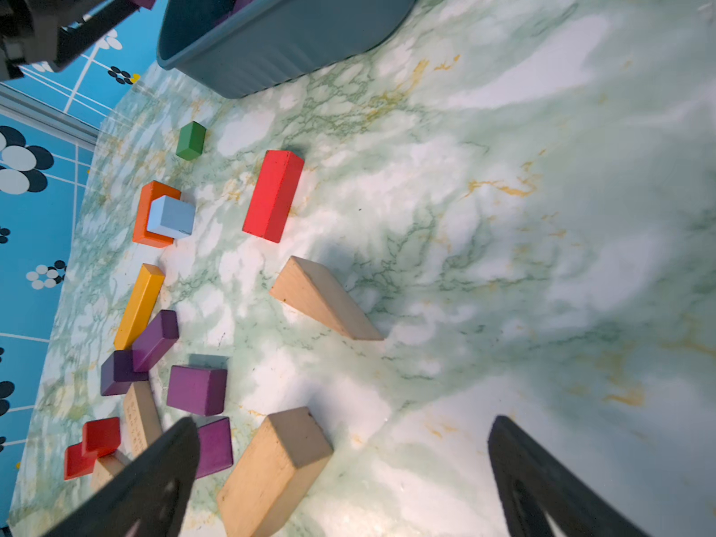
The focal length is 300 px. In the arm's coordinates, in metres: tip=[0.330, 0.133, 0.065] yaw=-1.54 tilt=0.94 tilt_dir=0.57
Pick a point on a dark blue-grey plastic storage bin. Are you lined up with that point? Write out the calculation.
Dark blue-grey plastic storage bin: pixel (278, 40)
Spot straight below the gripper: (406, 412)
Error right in the picture ≈ -0.057 m
Error up in the picture ≈ 0.209 m
Picture right, in the arm's axes = (cos(yaw), sin(yaw)) = (cos(-1.54), sin(-1.54)) = (0.031, -1.000)
Picture up, in the arm's axes = (-sin(yaw), cos(yaw)) = (1.000, 0.031)
Move = error right * picture right + error up * picture up = -0.057 * (0.031, -1.000) + 0.209 * (1.000, 0.031) = (0.207, 0.063) m
New position = tip + move = (0.330, 0.133) + (0.207, 0.063) = (0.537, 0.196) m
Distance to move = sqrt(0.207^2 + 0.063^2) = 0.216 m
Lined up (within 0.02 m)? 0.216 >= 0.02, so no
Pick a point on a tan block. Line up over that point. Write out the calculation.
Tan block: pixel (287, 455)
Spot straight below the gripper: (406, 412)
Error right in the picture ≈ -0.047 m
Error up in the picture ≈ -0.019 m
Picture right, in the arm's axes = (cos(yaw), sin(yaw)) = (cos(-1.54), sin(-1.54)) = (0.031, -1.000)
Picture up, in the arm's axes = (-sin(yaw), cos(yaw)) = (1.000, 0.031)
Move = error right * picture right + error up * picture up = -0.047 * (0.031, -1.000) + (-0.019) * (1.000, 0.031) = (-0.020, 0.046) m
New position = tip + move = (0.330, 0.133) + (-0.020, 0.046) = (0.310, 0.179) m
Distance to move = sqrt((-0.020)^2 + 0.046^2) = 0.050 m
Lined up before moving (within 0.02 m)? 0.050 >= 0.02, so no
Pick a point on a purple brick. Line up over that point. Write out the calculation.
Purple brick: pixel (198, 386)
Spot straight below the gripper: (406, 412)
Error right in the picture ≈ -0.153 m
Error up in the picture ≈ 0.004 m
Picture right, in the arm's axes = (cos(yaw), sin(yaw)) = (cos(-1.54), sin(-1.54)) = (0.031, -1.000)
Picture up, in the arm's axes = (-sin(yaw), cos(yaw)) = (1.000, 0.031)
Move = error right * picture right + error up * picture up = -0.153 * (0.031, -1.000) + 0.004 * (1.000, 0.031) = (-0.001, 0.153) m
New position = tip + move = (0.330, 0.133) + (-0.001, 0.153) = (0.329, 0.286) m
Distance to move = sqrt((-0.001)^2 + 0.153^2) = 0.153 m
Lined up before moving (within 0.02 m)? 0.153 >= 0.02, so no
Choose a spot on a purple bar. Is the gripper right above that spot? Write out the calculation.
Purple bar: pixel (159, 336)
Spot straight below the gripper: (406, 412)
Error right in the picture ≈ -0.225 m
Error up in the picture ≈ 0.039 m
Picture right, in the arm's axes = (cos(yaw), sin(yaw)) = (cos(-1.54), sin(-1.54)) = (0.031, -1.000)
Picture up, in the arm's axes = (-sin(yaw), cos(yaw)) = (1.000, 0.031)
Move = error right * picture right + error up * picture up = -0.225 * (0.031, -1.000) + 0.039 * (1.000, 0.031) = (0.032, 0.226) m
New position = tip + move = (0.330, 0.133) + (0.032, 0.226) = (0.362, 0.359) m
Distance to move = sqrt(0.032^2 + 0.226^2) = 0.228 m
Lined up (within 0.02 m)? 0.228 >= 0.02, so no
